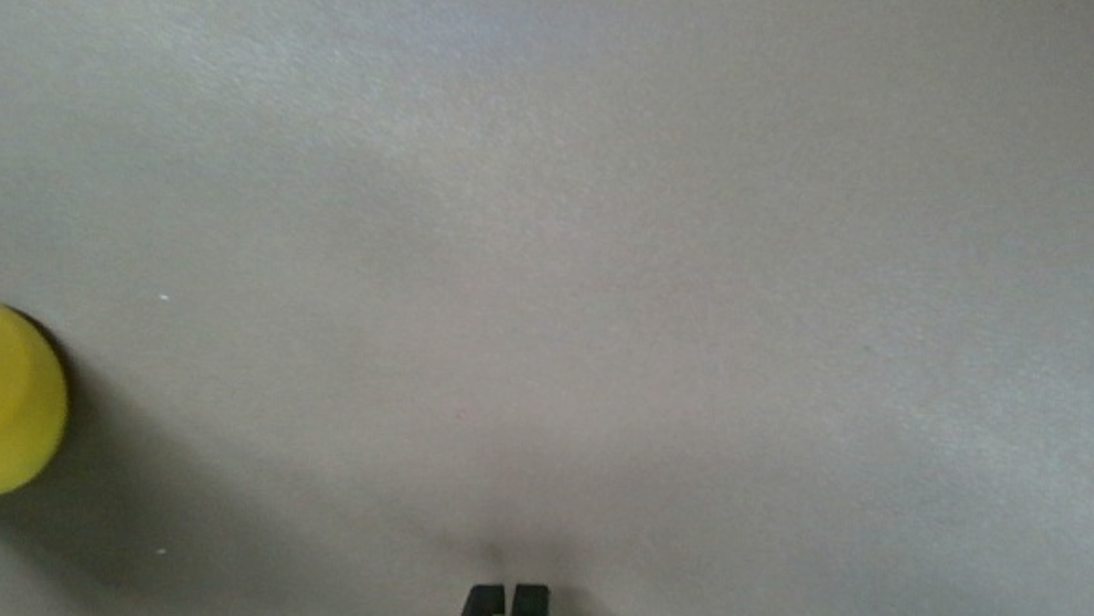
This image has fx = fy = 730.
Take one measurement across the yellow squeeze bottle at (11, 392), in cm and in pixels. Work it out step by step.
Real size ≈ 4.1 cm
Endpoints: (11, 309), (11, 490)
Apparent size = 490 − 309 = 181 px
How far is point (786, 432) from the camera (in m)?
0.16
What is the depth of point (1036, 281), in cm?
16.0
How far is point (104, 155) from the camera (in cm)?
16.5
